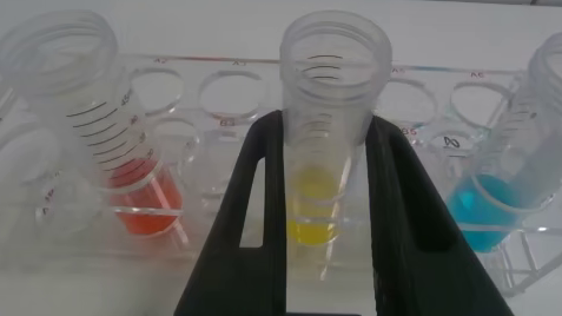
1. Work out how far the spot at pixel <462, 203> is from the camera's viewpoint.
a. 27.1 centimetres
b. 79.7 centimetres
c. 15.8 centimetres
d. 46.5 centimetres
c
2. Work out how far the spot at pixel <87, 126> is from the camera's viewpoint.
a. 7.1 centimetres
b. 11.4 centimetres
b
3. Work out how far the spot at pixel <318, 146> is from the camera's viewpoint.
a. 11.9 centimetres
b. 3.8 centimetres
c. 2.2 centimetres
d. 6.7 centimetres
a
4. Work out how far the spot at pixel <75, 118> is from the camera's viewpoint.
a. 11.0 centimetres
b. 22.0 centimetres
a
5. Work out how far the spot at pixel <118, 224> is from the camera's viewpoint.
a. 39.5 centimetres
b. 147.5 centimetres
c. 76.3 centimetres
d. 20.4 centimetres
d
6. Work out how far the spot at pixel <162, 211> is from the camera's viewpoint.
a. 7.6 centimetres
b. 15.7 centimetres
b
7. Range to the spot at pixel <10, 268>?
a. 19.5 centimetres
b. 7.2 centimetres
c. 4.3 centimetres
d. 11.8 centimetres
a
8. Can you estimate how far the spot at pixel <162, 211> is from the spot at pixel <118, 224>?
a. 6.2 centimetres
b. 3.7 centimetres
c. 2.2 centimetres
a
